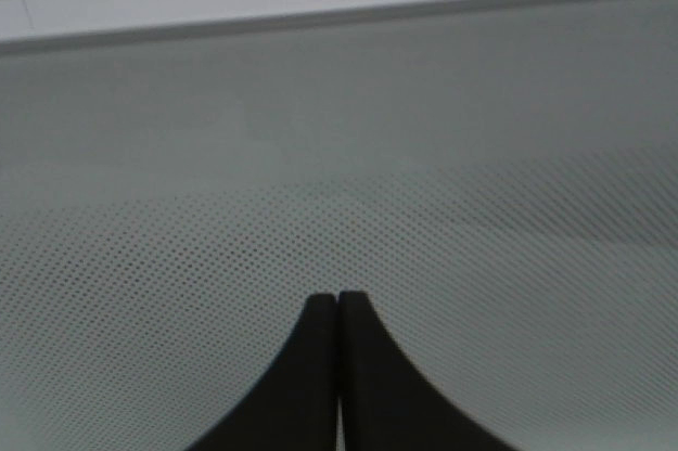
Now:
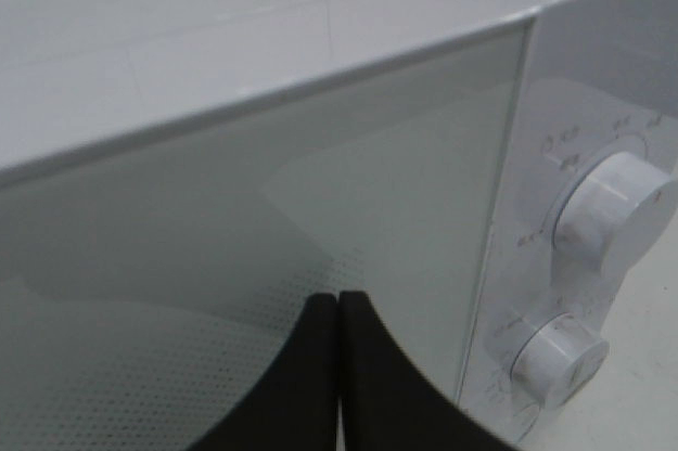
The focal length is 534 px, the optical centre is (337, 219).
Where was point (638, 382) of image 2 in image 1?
out of view
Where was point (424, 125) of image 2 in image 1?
out of view
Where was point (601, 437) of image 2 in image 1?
out of view
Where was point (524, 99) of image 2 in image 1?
out of view
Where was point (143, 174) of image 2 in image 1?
out of view
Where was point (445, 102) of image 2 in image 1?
out of view
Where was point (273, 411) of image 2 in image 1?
on the gripper
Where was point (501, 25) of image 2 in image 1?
out of view
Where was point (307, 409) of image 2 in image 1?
on the gripper
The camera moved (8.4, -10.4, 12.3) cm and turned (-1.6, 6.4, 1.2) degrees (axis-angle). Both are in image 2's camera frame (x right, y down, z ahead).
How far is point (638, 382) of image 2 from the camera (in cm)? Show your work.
Same point in image 1: out of view, so can't triangulate
Estimated depth: about 33.0 cm
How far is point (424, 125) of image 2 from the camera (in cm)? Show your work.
Same point in image 1: out of view, so can't triangulate
Estimated depth: about 11.7 cm
